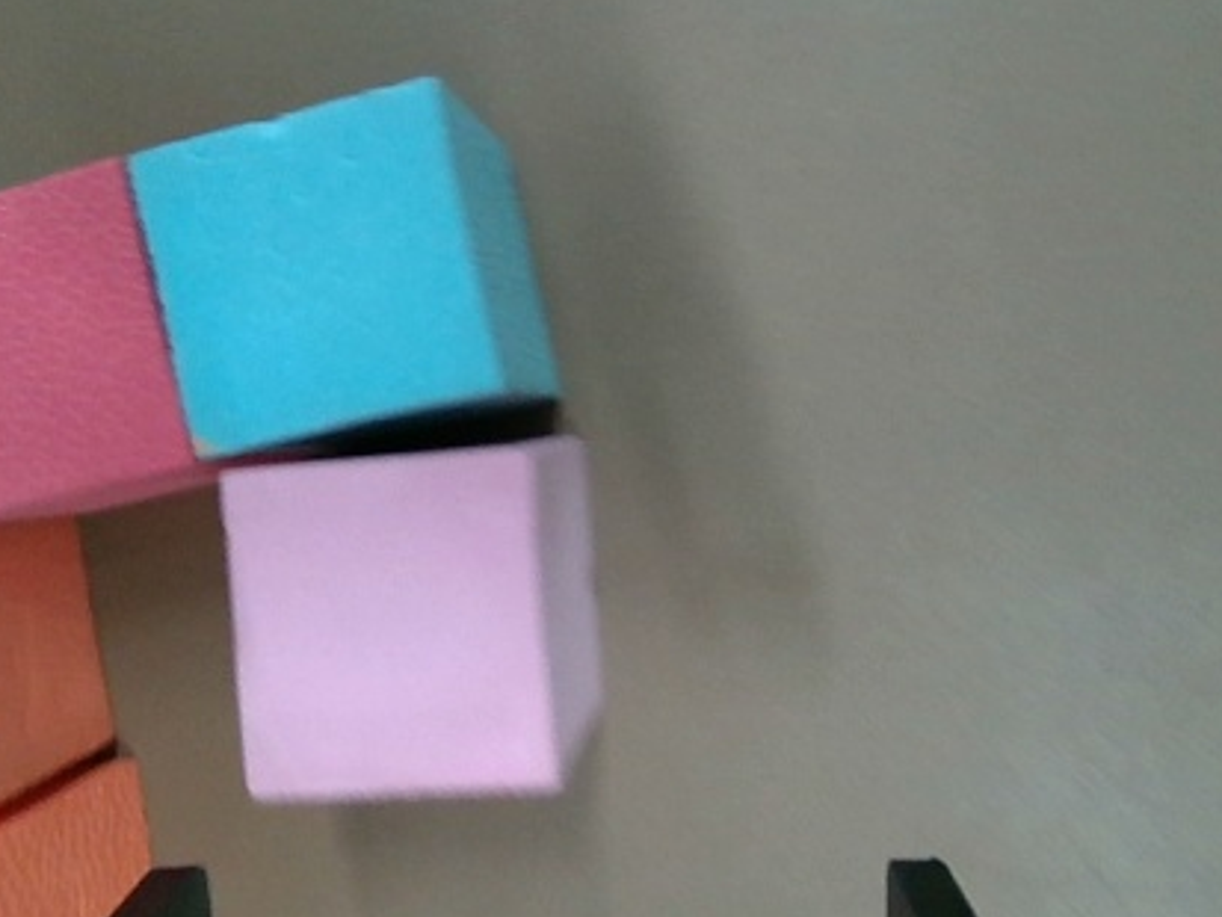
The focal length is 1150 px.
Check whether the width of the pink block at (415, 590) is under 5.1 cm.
No
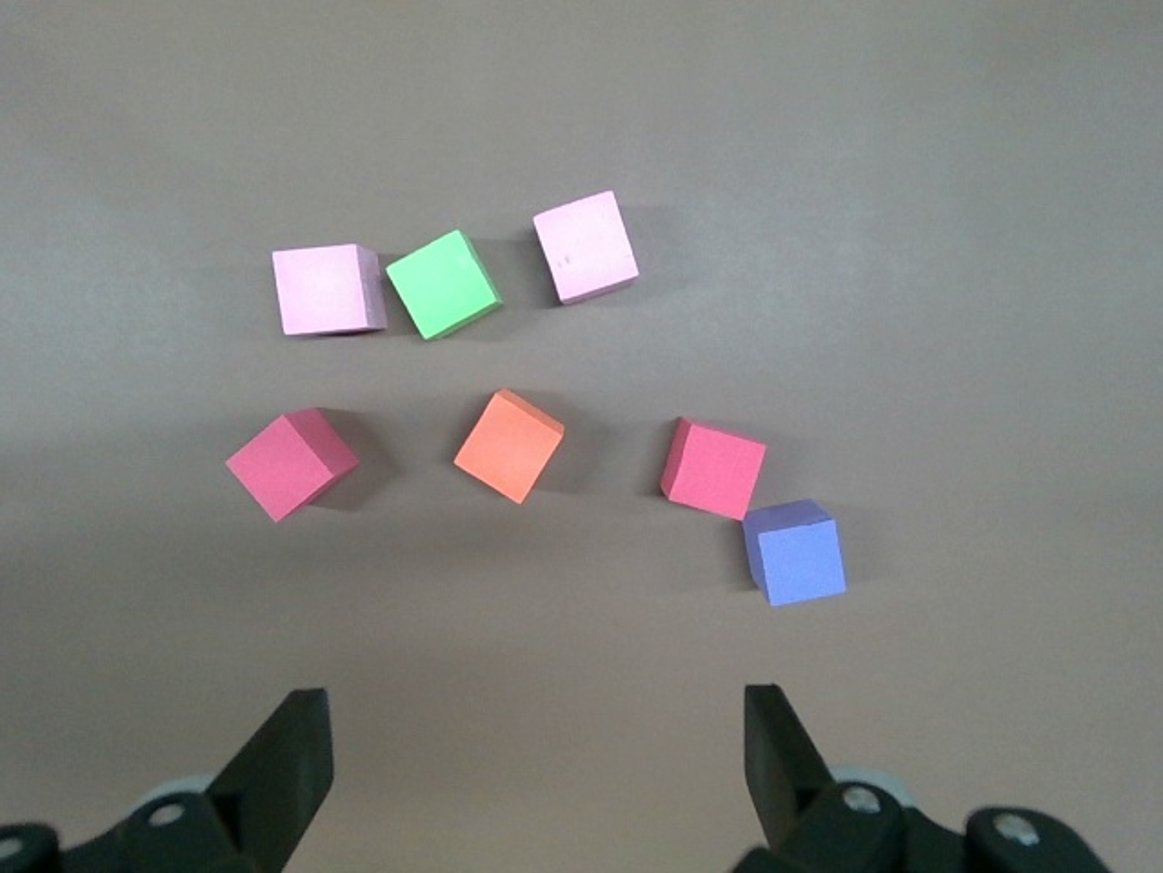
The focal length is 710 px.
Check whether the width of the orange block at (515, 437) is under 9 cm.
Yes
